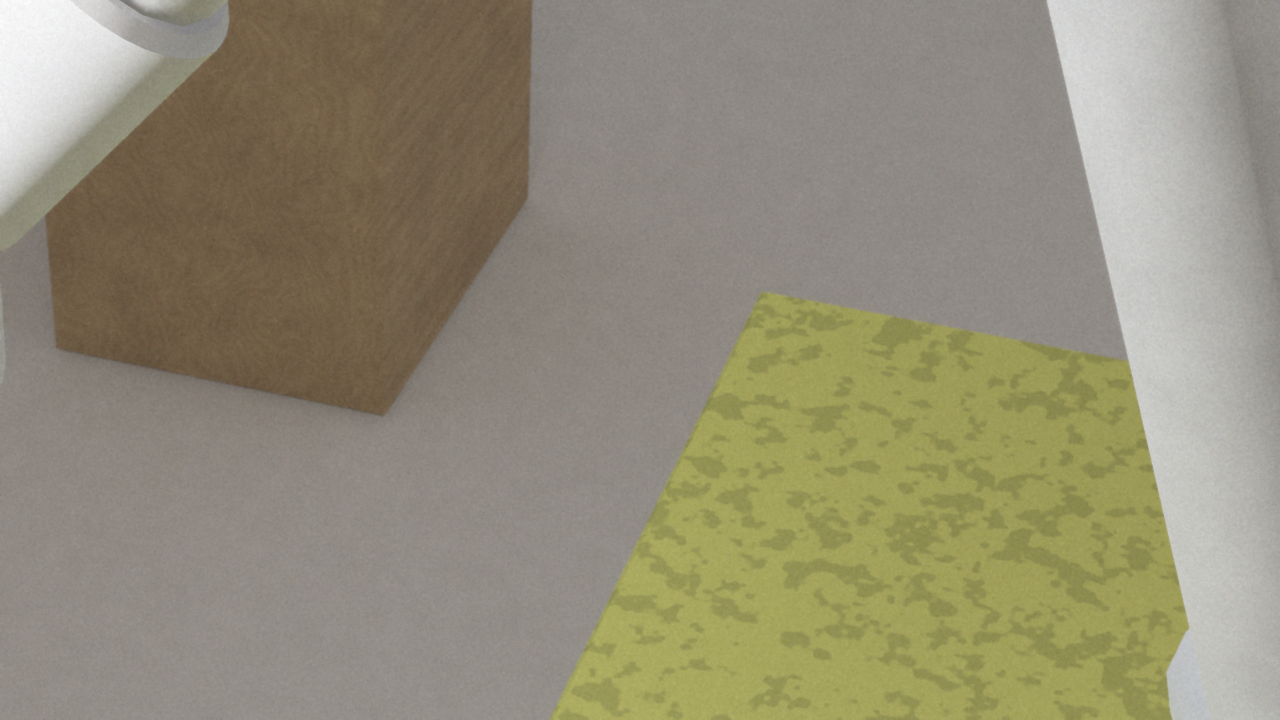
The spot at pixel <336, 569> and the spot at pixel <1274, 98>: which is further from the camera? The spot at pixel <336, 569>
The spot at pixel <1, 7> and the spot at pixel <1100, 254>: which is further from the camera? The spot at pixel <1100, 254>
The spot at pixel <92, 557> and the spot at pixel <601, 699>: which is further from the camera? The spot at pixel <92, 557>
Checking: how far is the spot at pixel <131, 235> from my camera right now? Approximately 2.57 metres
